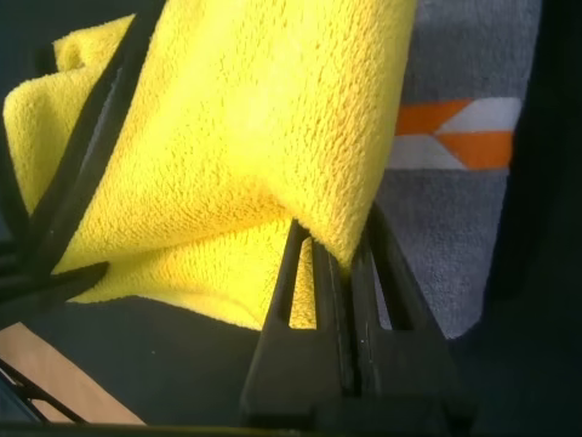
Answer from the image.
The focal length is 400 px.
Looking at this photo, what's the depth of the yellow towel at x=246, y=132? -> 0.124 metres
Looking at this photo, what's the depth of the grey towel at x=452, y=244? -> 0.195 metres
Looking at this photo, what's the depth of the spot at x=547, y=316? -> 0.202 metres
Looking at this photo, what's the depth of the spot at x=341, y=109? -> 0.102 metres
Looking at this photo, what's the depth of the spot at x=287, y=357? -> 0.077 metres
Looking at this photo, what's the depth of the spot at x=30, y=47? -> 0.408 metres
